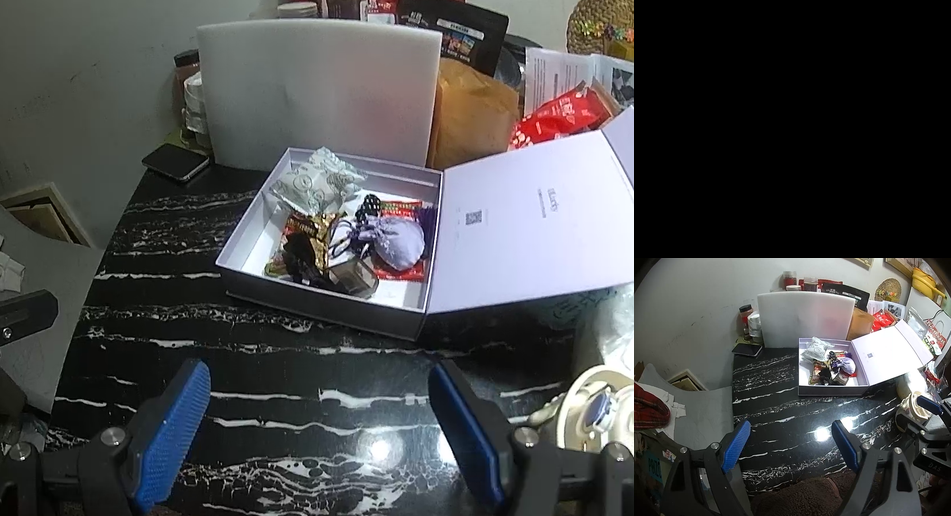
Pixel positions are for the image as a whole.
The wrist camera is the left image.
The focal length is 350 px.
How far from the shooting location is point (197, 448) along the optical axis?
29.7 centimetres

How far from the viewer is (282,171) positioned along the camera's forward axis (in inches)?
19.30

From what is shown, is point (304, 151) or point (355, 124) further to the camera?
point (304, 151)

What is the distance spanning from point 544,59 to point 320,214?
1.430 feet

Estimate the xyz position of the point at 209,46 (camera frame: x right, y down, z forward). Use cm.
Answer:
(-15.6, -30.7, 43.0)

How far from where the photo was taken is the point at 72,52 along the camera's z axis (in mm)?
533

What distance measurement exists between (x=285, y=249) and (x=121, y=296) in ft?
0.78

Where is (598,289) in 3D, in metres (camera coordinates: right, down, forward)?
(0.224, 0.023, 0.213)

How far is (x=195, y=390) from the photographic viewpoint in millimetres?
100

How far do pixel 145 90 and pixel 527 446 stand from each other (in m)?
0.81

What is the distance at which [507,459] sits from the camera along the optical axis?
0.206 ft

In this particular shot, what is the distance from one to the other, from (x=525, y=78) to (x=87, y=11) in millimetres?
829

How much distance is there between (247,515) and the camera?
0.25m

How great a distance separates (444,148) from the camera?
0.44 m

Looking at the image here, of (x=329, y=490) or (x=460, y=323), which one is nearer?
(x=329, y=490)

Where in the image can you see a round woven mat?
[616,16]

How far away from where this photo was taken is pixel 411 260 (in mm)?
388

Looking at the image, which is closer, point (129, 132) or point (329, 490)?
point (329, 490)
